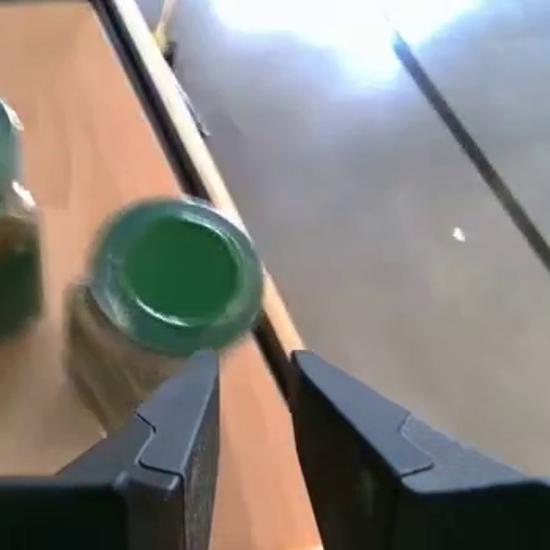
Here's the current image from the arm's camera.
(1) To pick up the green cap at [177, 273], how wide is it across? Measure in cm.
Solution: Roughly 4.2 centimeters.
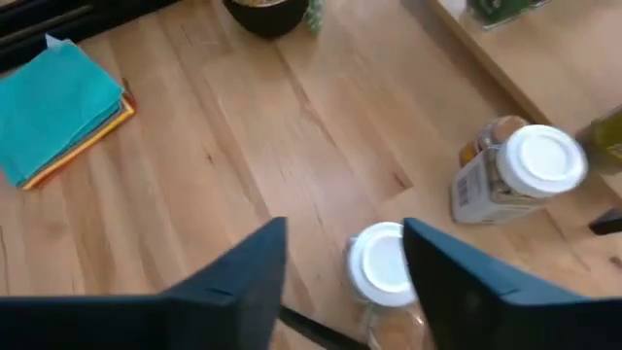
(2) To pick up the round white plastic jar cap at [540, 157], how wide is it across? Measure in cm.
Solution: Roughly 4.4 centimeters.
